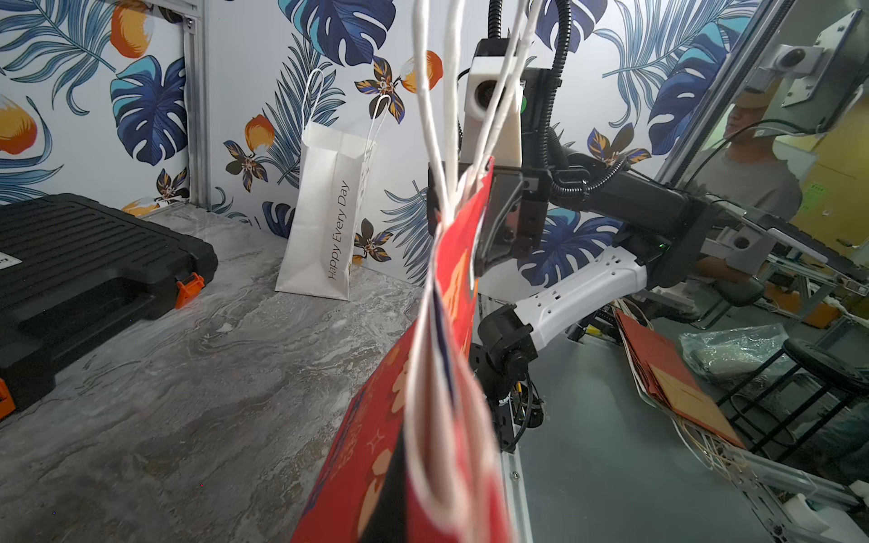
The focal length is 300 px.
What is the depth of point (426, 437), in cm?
6.9
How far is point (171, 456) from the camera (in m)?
0.324
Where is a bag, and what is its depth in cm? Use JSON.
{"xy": [336, 153], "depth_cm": 53.2}
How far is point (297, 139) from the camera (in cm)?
71.9
